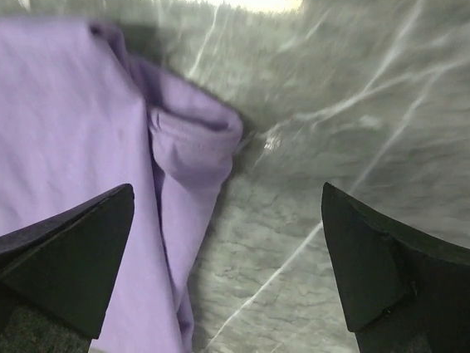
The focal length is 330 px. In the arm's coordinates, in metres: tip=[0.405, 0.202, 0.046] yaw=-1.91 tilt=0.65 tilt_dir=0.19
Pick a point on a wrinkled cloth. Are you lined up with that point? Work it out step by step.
Wrinkled cloth: at (73, 118)
Where the gripper would land if lowered straight down: (248, 170)
Gap right in the image ≈ -0.098 m
Gap up in the image ≈ 0.025 m
Image right, in the arm's axes = (cos(yaw), sin(yaw)) = (cos(-1.91), sin(-1.91)) = (-0.333, -0.943)
Image up, in the arm's axes = (-sin(yaw), cos(yaw)) = (0.943, -0.333)
Move = gap right × image right + gap up × image up = -0.098 × (-0.333, -0.943) + 0.025 × (0.943, -0.333) = (0.056, 0.084) m
New position = tip + move = (0.405, 0.202) + (0.056, 0.084) = (0.461, 0.286) m
Length of the move = √(0.056² + 0.084²) = 0.101 m
Lined up (within 0.02 m)? 0.101 ≥ 0.02, so no
